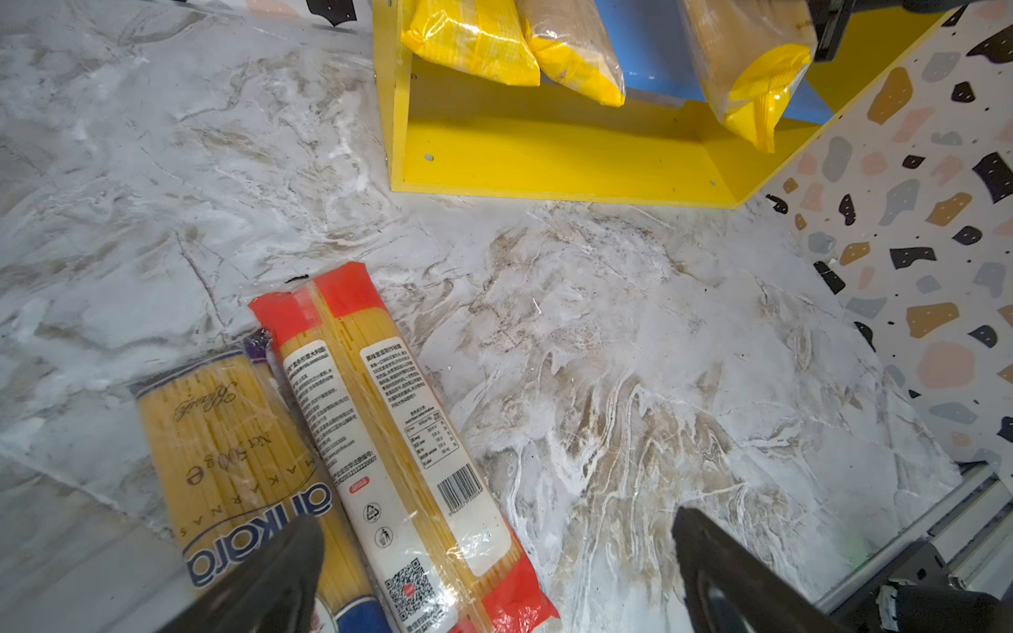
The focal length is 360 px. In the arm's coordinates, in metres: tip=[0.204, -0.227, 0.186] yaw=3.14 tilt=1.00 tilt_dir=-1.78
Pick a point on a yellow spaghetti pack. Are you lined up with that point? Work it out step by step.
Yellow spaghetti pack: pixel (445, 552)
Where the gripper would land, going straight down: (422, 542)
Error right in the picture ~ 0.014 m
Error up in the picture ~ -0.005 m
Picture right, in the arm's axes = (cos(yaw), sin(yaw)) = (cos(3.14), sin(3.14)) = (-1.000, 0.002)
Picture up, in the arm's axes = (-sin(yaw), cos(yaw)) = (-0.002, -1.000)
Move = error right * picture right + error up * picture up = 0.014 * (-1.000, 0.002) + (-0.005) * (-0.002, -1.000) = (-0.014, 0.005) m
New position = tip + move = (0.204, -0.227) + (-0.014, 0.005) = (0.190, -0.222) m
Distance to move = sqrt((-0.014)**2 + 0.005**2) = 0.015 m
Lined up (within 0.02 m)? 0.015 < 0.02, so yes
